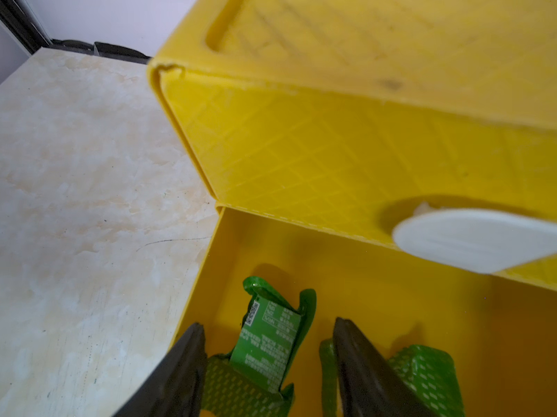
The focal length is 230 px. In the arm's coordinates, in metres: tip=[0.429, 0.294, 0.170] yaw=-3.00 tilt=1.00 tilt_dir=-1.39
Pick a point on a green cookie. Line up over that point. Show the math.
Green cookie: at (269, 346)
Spot straight below the gripper: (276, 339)
Gap right in the image ≈ -0.004 m
Gap up in the image ≈ -0.004 m
Image right, in the arm's axes = (cos(yaw), sin(yaw)) = (cos(-3.00), sin(-3.00)) = (-0.990, -0.141)
Image up, in the arm's axes = (-sin(yaw), cos(yaw)) = (0.141, -0.990)
Move = gap right × image right + gap up × image up = -0.004 × (-0.990, -0.141) + (-0.004) × (0.141, -0.990) = (0.003, 0.005) m
Goal = tip + move = (0.429, 0.294) + (0.003, 0.005) = (0.432, 0.299) m
Length of the move = √(0.003² + 0.005²) = 0.006 m
Lined up before the move (within 0.02 m)? 0.006 < 0.02, so yes
